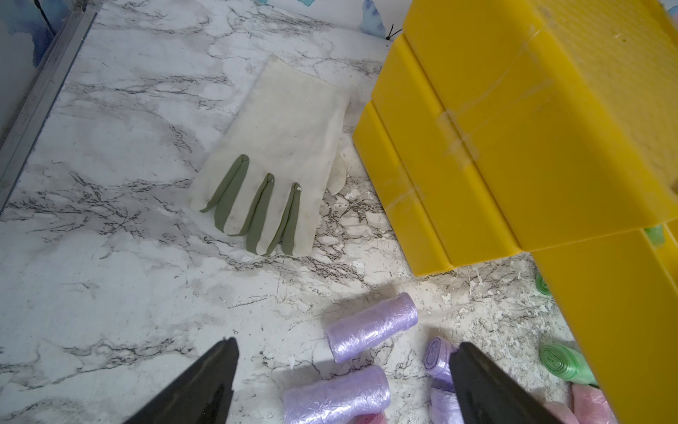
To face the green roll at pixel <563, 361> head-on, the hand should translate 28 centimetres right and 20 centimetres down.
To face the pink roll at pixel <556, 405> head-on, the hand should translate 26 centimetres right and 24 centimetres down.
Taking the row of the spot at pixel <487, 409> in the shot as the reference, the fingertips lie above it.
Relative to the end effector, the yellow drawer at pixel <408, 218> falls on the right.
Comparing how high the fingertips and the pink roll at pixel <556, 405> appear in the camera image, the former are higher.
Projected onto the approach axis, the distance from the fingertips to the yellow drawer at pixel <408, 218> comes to 18 centimetres.
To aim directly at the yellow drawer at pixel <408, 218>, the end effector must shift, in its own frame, down.
